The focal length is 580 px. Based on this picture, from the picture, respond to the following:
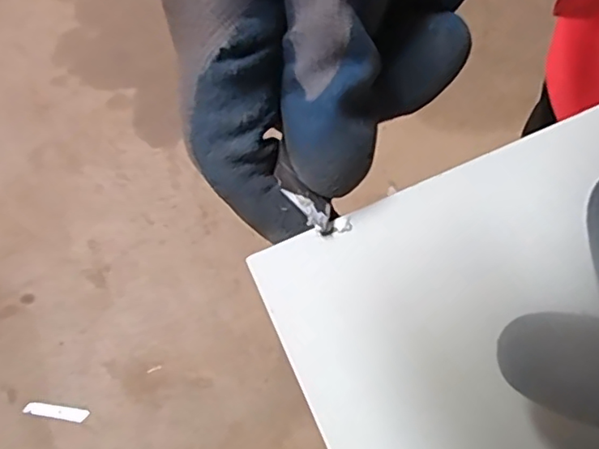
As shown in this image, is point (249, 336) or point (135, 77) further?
point (135, 77)

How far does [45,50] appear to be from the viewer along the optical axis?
3.901 ft

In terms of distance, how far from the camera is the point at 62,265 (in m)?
1.02

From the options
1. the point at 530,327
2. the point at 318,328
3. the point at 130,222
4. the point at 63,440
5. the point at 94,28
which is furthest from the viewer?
the point at 94,28

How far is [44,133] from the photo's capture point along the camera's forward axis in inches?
43.92

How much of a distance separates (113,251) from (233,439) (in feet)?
1.27

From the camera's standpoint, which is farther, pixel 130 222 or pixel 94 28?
pixel 94 28

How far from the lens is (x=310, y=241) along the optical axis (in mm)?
167

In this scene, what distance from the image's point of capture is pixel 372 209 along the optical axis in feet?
0.56

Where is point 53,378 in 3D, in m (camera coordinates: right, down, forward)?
(-0.397, 0.250, 0.946)

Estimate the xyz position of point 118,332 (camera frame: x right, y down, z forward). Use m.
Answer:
(-0.299, 0.180, 0.970)

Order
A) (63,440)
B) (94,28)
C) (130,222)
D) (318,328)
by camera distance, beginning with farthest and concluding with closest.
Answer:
(94,28)
(130,222)
(63,440)
(318,328)

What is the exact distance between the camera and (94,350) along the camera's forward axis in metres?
0.96

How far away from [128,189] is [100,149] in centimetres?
10.0

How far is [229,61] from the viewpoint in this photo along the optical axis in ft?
0.49

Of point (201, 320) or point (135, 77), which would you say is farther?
point (135, 77)

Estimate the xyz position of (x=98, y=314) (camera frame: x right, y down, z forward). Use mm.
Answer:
(-337, 151, 984)

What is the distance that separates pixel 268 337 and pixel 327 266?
0.78 meters

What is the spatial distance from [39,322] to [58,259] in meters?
0.11

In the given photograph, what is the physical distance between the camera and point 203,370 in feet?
3.04

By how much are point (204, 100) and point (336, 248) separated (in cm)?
5.4

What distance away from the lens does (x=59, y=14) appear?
4.018 feet

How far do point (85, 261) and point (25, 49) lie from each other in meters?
0.47
